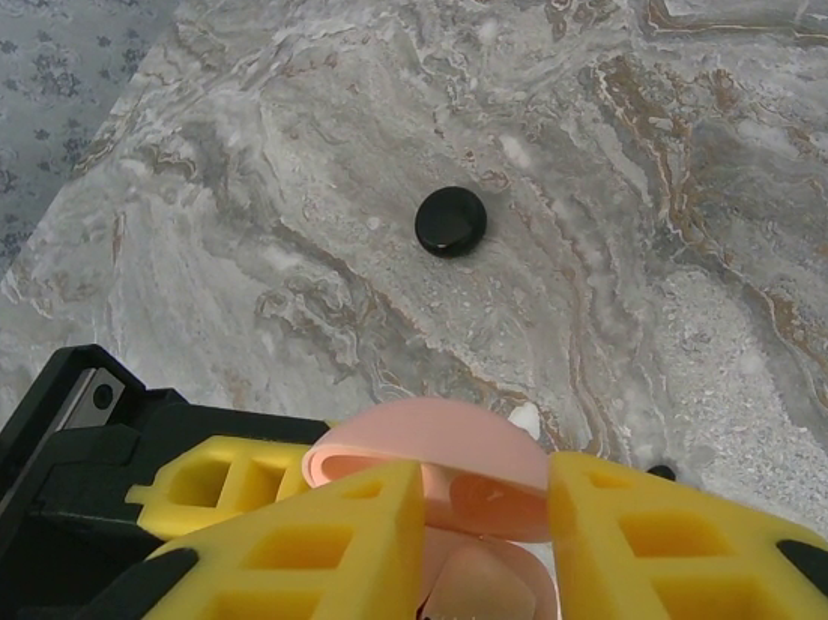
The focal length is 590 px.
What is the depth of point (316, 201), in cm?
45.0
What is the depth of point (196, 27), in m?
0.577
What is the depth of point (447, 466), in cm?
9.5
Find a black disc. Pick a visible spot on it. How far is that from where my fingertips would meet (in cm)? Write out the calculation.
Where the fingertips would meet: pixel (485, 481), depth ≈ 9.4 cm
Black disc: pixel (451, 221), depth ≈ 38.1 cm
Ahead = object depth − fingertip depth = 38.1 − 9.4 = 28.7 cm
Right of the fingertips ≈ -1.9 cm
Down from the fingertips ≈ -6.0 cm
Total distance = √(ahead² + right² + down²) = √(28.7² + (-1.9)² + (-6.0)²) = 29.4 cm
